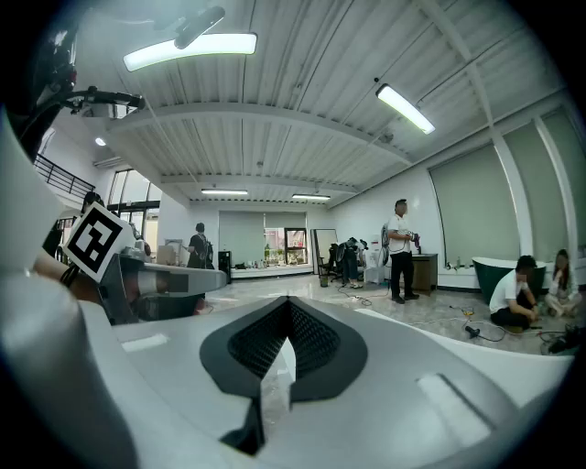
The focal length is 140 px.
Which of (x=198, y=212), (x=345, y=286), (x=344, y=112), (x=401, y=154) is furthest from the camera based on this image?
(x=198, y=212)

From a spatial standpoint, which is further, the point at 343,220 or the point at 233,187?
the point at 343,220

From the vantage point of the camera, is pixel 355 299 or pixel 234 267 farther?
pixel 234 267

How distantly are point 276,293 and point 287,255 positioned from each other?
212.6 centimetres

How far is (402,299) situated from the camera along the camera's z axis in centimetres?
197.7

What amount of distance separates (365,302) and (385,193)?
9.436ft

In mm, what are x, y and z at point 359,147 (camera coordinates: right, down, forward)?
(1317, -1637, 2319)

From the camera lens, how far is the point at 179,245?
13.827ft

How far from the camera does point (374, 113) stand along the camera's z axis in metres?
1.493

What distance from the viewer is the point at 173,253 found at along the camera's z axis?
152.57 inches

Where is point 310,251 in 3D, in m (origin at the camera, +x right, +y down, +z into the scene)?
(0.750, 0.851, 5.498)

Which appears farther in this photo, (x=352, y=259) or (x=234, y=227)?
(x=234, y=227)

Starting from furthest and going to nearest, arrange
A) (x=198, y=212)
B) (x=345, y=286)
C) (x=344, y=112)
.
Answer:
(x=198, y=212)
(x=345, y=286)
(x=344, y=112)

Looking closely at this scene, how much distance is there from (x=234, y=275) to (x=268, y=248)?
5.126 ft

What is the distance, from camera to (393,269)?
2.186 m

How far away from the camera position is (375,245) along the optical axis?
11.517 ft

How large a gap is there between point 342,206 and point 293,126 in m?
3.767

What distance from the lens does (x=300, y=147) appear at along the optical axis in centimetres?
237.9

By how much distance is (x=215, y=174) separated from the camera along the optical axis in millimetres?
3025

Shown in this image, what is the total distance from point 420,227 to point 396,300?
1.755 m

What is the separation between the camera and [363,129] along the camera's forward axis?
1860 mm

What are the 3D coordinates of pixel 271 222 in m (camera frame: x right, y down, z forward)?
(-0.798, -0.317, 5.256)

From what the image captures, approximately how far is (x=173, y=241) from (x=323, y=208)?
19.970 ft
